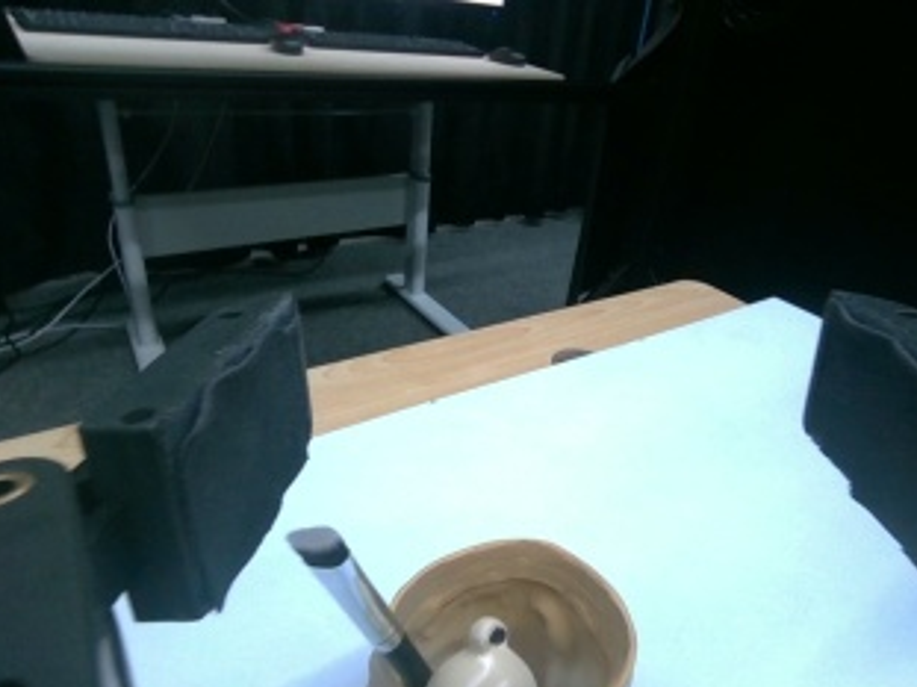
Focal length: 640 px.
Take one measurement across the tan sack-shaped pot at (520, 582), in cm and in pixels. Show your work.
Real size ≈ 7.1 cm
Opposite edges: (417, 577), (636, 657)
Size in the image = √((636 − 417)² + (657 − 577)²) = 233 px
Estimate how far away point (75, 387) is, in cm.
146.2
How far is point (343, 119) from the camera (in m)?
1.905
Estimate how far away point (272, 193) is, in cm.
166.8
